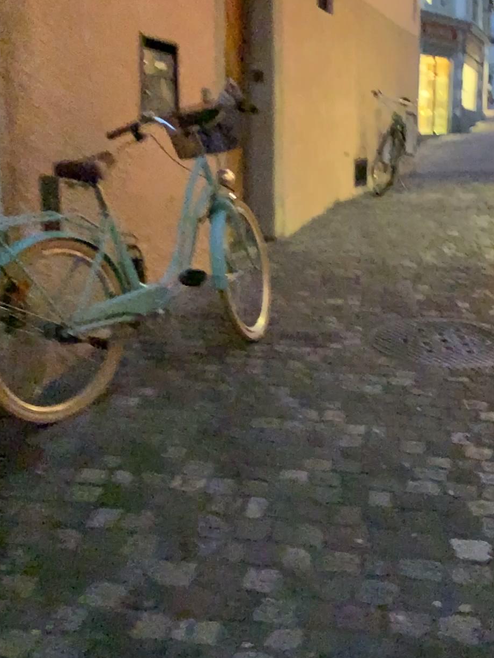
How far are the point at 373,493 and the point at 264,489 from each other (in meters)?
0.31

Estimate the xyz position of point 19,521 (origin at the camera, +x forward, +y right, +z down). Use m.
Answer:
(2.31, -0.61, 0.51)

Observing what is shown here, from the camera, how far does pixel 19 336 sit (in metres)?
3.11

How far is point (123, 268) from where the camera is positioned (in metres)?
3.18

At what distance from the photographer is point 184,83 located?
4600 mm

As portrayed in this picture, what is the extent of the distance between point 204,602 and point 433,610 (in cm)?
52

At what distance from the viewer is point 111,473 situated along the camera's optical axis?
2551mm

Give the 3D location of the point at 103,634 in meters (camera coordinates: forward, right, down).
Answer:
(1.88, -0.31, 0.66)

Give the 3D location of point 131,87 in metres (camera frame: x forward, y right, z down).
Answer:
(4.03, -0.55, -1.15)

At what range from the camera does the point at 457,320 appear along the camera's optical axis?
386cm

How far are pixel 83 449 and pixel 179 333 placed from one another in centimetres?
106

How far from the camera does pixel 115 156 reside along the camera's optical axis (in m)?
3.86

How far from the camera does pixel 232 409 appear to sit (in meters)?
2.96

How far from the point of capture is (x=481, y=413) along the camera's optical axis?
2.92m

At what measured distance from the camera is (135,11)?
3.98m

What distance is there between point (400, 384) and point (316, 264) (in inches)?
70.5
